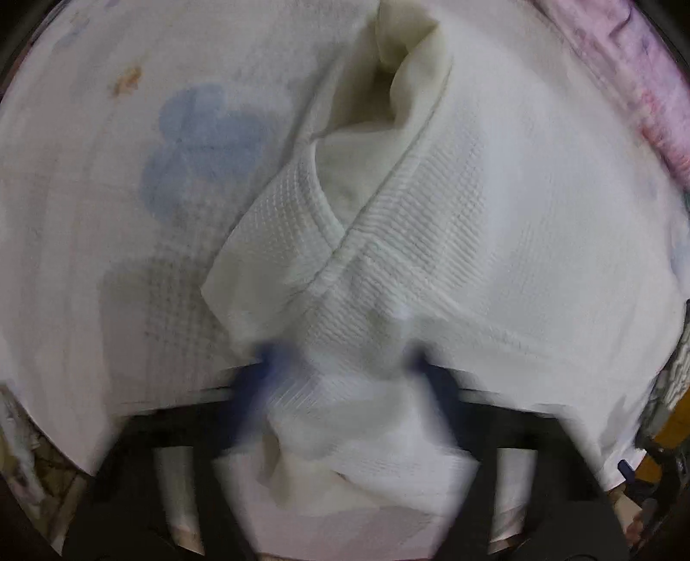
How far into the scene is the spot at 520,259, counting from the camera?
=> Approximately 14.4 cm.
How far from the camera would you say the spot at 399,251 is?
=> Approximately 14.0 cm.
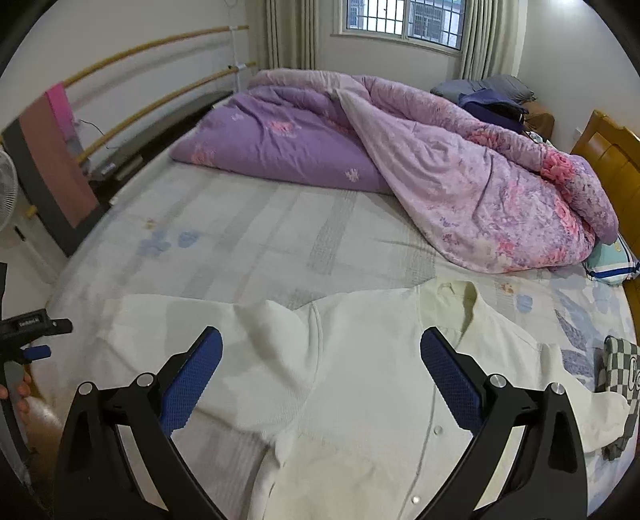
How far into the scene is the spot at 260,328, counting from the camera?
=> Approximately 43.0 cm.
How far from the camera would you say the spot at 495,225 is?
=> Approximately 50.4 cm.
